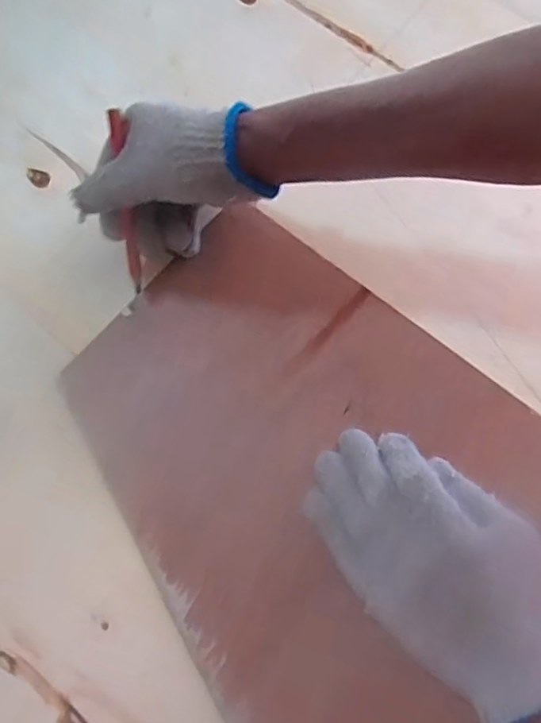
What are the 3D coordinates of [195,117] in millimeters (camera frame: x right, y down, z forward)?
(-48, -157, 356)

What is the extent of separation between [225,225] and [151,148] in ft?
0.329

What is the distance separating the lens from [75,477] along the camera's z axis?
398 mm

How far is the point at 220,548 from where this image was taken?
377 mm

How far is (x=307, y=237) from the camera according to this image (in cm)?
44.6

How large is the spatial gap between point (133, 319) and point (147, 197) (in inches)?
3.83

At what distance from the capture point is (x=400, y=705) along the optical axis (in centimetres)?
34.1

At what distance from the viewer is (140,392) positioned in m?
0.415

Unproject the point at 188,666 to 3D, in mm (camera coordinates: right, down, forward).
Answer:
(-53, 195, 355)

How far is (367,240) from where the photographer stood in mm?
438

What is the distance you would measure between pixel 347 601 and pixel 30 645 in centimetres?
20.7

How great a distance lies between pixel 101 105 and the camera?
1.585 feet

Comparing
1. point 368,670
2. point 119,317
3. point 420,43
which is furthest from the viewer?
point 420,43

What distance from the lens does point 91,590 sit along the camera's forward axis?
36.7 cm

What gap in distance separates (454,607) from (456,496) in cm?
6.4

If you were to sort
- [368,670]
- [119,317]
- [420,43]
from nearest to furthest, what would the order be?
1. [368,670]
2. [119,317]
3. [420,43]

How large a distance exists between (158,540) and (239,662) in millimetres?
93

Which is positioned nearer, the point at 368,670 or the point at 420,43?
the point at 368,670

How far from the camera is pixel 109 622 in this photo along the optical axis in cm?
36.2

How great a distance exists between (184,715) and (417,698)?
0.476 feet

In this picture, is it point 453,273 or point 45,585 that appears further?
point 453,273

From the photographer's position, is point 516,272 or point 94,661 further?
point 516,272

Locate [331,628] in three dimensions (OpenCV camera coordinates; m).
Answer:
(0.040, 0.172, 0.355)
